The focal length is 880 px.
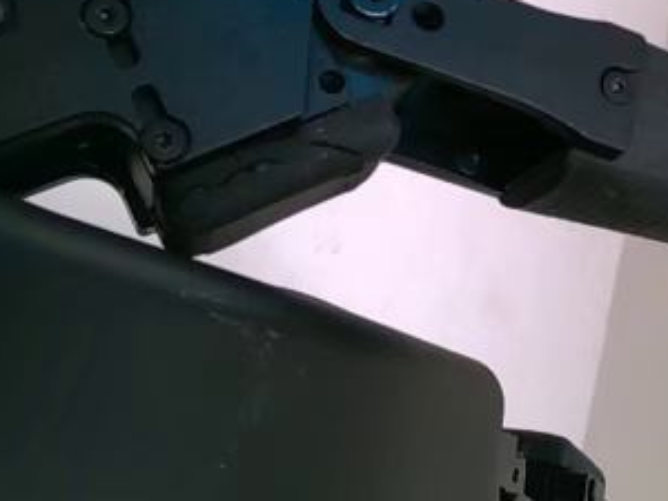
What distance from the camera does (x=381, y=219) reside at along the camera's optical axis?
1.295 feet

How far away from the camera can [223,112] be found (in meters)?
0.085

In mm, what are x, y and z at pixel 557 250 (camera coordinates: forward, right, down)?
(612, 159, 0)

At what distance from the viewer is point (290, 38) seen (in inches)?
3.48

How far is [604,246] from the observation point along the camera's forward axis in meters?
0.719

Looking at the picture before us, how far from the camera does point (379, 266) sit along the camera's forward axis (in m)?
0.400

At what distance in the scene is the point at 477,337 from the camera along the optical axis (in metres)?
0.501

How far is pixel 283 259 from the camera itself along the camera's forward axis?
33.4cm

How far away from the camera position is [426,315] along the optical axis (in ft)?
1.452

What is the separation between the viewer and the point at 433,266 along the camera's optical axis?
1.461 ft

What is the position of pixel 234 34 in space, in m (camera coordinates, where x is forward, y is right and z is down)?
(0.086, -0.010, -0.021)

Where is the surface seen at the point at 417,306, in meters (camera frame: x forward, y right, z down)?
(0.434, 0.042, 0.027)
